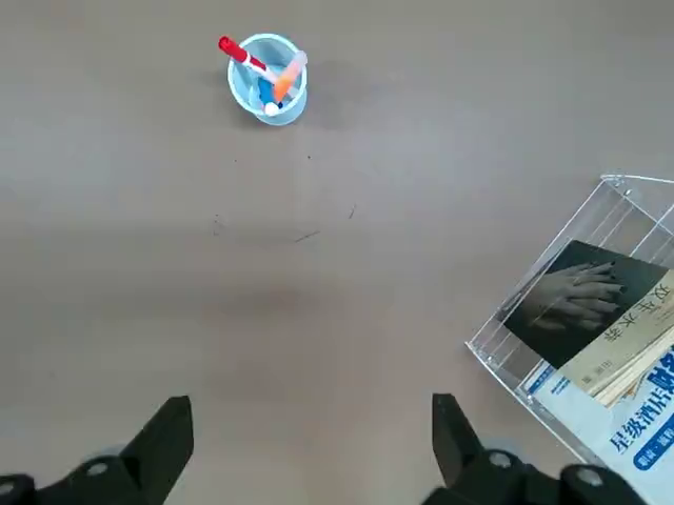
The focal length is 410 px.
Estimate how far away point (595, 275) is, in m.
0.514
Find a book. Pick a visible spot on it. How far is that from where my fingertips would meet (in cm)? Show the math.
Where the fingertips would meet: at (316, 397), depth ≈ 15.6 cm
Book: at (595, 312), depth ≈ 47.7 cm
Forward = object depth - fingertip depth = 47.7 - 15.6 = 32.1 cm
Right of the fingertips ≈ 31.2 cm
Down from the fingertips ≈ 1.5 cm
Distance = √(forward² + right² + down²) = √(32.1² + 31.2² + 1.5²) = 44.8 cm
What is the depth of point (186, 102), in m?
0.563
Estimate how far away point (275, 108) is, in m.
0.454
